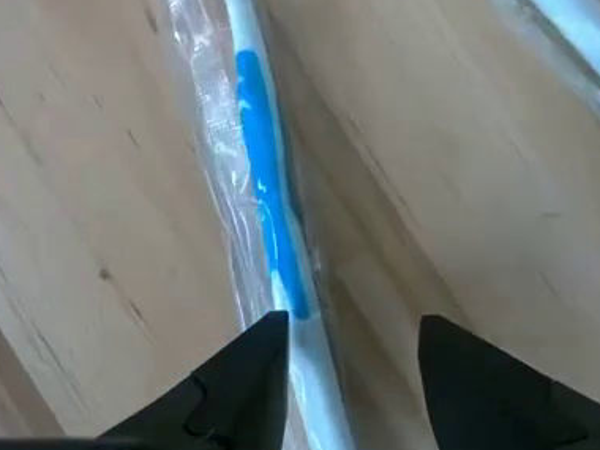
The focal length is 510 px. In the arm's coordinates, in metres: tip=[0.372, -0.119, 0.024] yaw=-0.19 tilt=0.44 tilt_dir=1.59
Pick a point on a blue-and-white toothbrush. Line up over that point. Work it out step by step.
Blue-and-white toothbrush: pixel (288, 261)
Going straight down, the gripper lands at: (359, 341)
Offset right in the picture ≈ -0.016 m
Offset up in the picture ≈ 0.018 m
Picture right, in the arm's axes = (cos(yaw), sin(yaw)) = (cos(-0.19), sin(-0.19)) = (0.982, -0.189)
Picture up, in the arm's axes = (-sin(yaw), cos(yaw)) = (0.189, 0.982)
Move = offset right * picture right + offset up * picture up = -0.016 * (0.982, -0.189) + 0.018 * (0.189, 0.982) = (-0.012, 0.021) m
Target = tip + move = (0.372, -0.119) + (-0.012, 0.021) = (0.360, -0.098) m
Distance to move = sqrt((-0.012)^2 + 0.021^2) = 0.024 m
Already lined up (within 0.02 m)? 0.024 >= 0.02, so no
